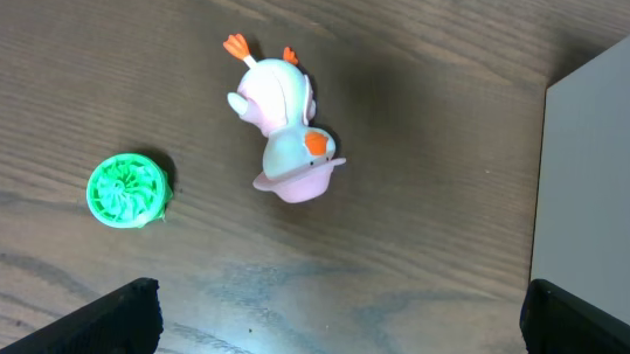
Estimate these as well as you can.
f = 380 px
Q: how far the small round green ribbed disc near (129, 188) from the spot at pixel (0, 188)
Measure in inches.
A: 4.2 inches
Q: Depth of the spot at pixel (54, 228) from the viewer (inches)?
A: Roughly 11.3 inches.
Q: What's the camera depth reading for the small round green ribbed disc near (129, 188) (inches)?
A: Somewhere near 10.5 inches.
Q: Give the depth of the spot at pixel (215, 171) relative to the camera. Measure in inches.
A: Roughly 11.7 inches.
